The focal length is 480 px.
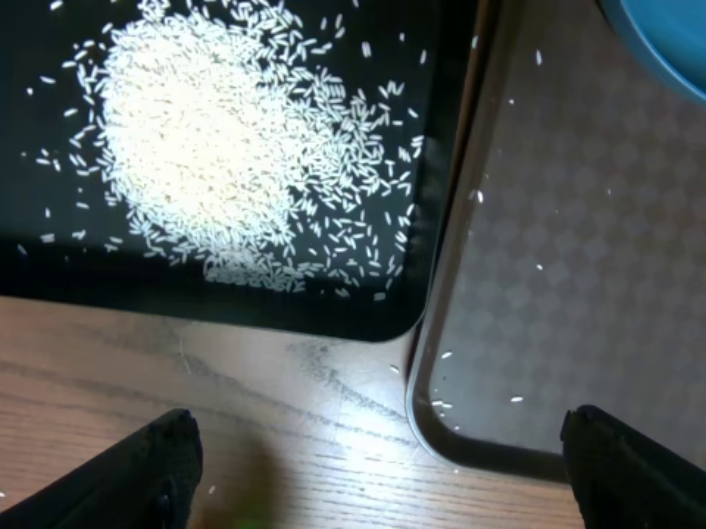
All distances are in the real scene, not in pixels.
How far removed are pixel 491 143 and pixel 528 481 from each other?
0.20m

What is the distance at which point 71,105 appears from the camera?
250mm

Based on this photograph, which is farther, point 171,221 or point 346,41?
point 171,221

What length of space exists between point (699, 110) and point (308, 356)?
252mm

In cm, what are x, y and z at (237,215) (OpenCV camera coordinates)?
(-6.1, -2.6, 25.9)

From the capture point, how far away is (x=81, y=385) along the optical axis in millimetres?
285

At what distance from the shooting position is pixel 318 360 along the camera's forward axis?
279 mm

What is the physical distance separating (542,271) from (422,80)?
0.401 ft

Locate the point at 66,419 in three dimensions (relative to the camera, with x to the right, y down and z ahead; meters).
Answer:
(-0.169, 0.092, 0.289)

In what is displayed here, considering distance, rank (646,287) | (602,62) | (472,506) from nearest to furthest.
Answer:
(602,62) → (646,287) → (472,506)

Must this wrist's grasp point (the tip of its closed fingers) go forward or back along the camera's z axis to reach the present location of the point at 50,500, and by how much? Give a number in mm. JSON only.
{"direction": "back", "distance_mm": 32}

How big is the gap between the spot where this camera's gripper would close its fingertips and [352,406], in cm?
19.6

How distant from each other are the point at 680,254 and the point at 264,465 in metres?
0.27

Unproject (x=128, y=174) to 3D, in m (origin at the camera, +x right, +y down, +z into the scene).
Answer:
(-0.117, -0.048, 0.256)

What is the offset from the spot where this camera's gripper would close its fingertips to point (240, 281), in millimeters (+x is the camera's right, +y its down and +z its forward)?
(-66, -25, 172)

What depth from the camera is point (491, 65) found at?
0.24 m

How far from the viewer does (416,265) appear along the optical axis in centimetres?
25.8

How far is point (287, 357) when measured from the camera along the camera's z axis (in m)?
0.28

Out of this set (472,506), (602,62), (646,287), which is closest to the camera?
(602,62)

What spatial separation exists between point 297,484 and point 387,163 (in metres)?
0.20

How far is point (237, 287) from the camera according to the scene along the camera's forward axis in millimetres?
267

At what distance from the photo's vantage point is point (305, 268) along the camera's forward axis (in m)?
0.27

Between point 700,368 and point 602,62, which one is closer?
point 602,62

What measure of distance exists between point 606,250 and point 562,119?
7.7 centimetres

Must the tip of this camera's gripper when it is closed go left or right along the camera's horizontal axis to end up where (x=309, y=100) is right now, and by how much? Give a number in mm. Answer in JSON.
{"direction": "left", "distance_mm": 26}

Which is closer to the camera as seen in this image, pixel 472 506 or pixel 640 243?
pixel 640 243

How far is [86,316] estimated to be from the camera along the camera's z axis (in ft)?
0.90
